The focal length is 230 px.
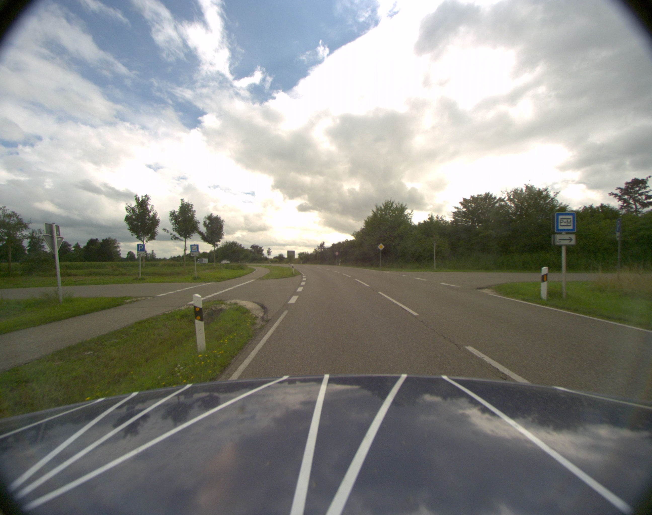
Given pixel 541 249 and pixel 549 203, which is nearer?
pixel 549 203

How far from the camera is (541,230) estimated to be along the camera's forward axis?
2058 cm

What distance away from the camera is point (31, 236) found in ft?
61.1

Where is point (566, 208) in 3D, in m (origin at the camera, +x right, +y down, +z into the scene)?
(21.76, -4.67, 20.82)

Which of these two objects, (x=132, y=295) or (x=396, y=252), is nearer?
(x=132, y=295)

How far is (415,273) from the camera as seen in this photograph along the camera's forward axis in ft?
62.3

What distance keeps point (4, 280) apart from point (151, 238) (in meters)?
9.29

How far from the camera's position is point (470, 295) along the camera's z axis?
349 inches

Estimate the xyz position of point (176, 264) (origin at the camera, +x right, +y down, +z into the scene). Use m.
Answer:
(-17.29, 0.56, 26.21)

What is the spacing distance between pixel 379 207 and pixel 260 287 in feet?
80.7

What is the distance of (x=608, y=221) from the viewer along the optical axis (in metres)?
18.9

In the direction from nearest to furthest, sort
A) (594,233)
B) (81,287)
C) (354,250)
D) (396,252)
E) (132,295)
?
(132,295) < (81,287) < (594,233) < (396,252) < (354,250)

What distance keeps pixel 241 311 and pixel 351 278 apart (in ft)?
34.9

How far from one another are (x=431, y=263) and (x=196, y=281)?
75.9 ft

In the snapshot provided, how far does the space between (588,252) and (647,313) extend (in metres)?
19.8

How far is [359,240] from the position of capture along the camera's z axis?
4036 cm

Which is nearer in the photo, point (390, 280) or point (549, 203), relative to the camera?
point (390, 280)

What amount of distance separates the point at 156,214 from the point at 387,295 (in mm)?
24847

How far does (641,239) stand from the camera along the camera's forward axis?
1661cm

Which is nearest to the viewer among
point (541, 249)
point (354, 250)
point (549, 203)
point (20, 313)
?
point (20, 313)

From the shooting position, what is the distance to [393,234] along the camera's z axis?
30.8 meters

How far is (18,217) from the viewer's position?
58.0 ft

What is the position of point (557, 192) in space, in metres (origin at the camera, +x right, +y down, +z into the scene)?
(20.51, -5.97, 20.38)
